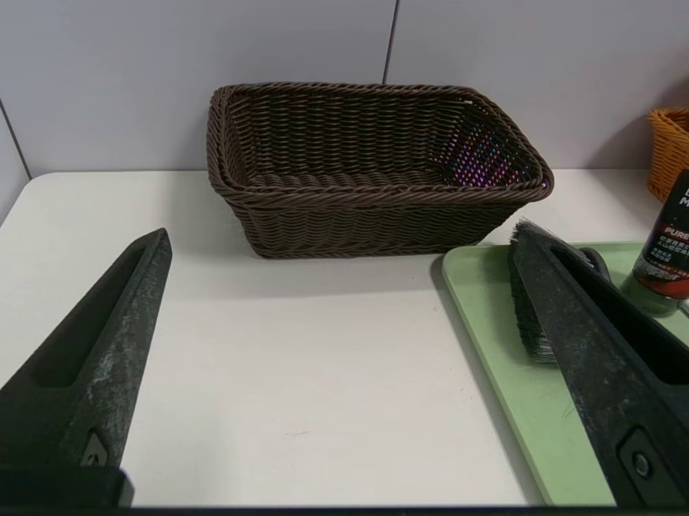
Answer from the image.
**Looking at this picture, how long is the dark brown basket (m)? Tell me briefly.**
close to 0.294 metres

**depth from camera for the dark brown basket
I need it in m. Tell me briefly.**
Depth: 0.549 metres.

